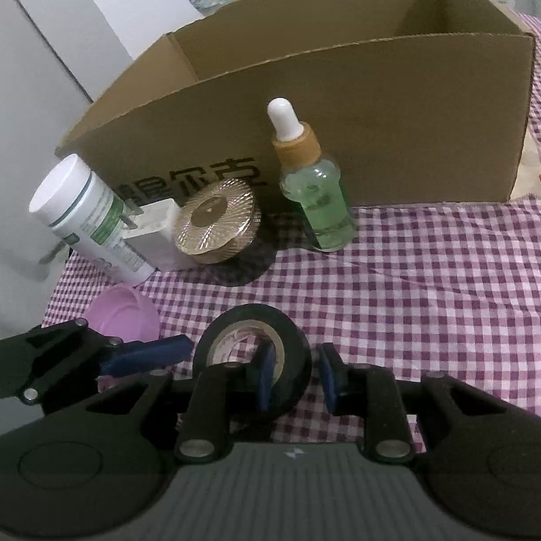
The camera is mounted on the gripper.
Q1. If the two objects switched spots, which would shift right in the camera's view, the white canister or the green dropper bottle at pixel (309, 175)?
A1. The white canister

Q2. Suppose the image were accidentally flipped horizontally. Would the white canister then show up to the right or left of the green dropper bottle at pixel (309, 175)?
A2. Right

